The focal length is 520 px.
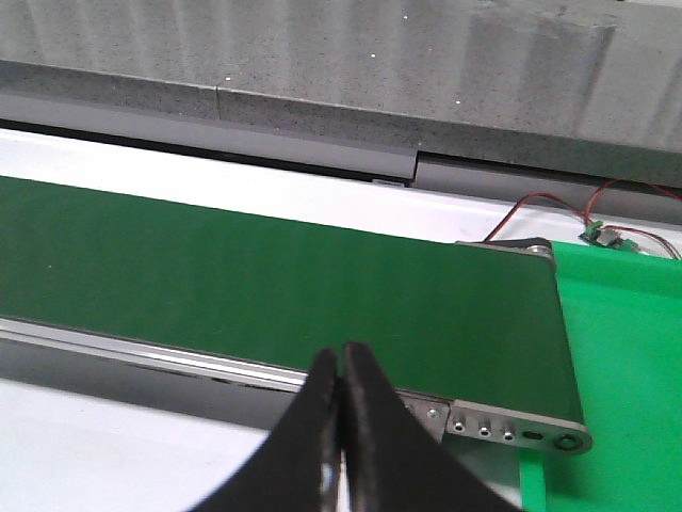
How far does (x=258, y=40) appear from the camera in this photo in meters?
0.704

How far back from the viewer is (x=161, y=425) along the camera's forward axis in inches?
14.47

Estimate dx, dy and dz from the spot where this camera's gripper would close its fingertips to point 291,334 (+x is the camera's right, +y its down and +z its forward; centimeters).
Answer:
(-3.4, 2.8, 23.0)

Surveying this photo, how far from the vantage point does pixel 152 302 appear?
36.1 cm

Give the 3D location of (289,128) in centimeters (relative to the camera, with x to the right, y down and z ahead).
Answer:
(-5.4, -12.8, 58.3)

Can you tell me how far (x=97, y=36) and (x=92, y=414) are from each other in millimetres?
513

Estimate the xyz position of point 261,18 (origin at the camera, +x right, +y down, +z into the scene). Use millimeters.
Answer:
(-112, -329, 774)

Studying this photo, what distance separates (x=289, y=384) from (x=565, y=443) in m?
0.165

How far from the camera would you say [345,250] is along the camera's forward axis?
41.5 centimetres

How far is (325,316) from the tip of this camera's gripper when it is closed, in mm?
245

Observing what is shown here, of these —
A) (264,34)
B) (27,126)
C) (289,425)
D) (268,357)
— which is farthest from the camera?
(264,34)

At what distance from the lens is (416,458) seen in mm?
71

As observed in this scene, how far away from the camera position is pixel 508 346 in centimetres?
34.7

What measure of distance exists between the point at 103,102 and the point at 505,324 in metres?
0.505

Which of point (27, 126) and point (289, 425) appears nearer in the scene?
point (289, 425)

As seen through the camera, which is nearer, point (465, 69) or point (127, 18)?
point (465, 69)

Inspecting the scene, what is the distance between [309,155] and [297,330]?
316 millimetres

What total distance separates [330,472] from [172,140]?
618mm

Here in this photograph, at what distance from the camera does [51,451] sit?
348 mm

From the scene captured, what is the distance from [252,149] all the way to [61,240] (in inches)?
10.62

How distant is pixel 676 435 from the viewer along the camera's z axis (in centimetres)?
37.4

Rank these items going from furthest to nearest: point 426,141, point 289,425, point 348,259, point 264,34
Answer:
point 264,34
point 426,141
point 348,259
point 289,425

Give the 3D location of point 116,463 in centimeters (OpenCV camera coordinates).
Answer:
(-14.4, 14.3, 34.5)

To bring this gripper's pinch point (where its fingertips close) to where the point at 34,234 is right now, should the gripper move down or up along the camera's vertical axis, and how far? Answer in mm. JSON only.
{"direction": "up", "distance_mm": 39}

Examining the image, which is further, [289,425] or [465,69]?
[465,69]

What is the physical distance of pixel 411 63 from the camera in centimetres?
67.0

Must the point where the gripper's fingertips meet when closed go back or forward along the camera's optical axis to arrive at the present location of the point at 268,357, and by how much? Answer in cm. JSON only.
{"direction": "forward", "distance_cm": 21.5}
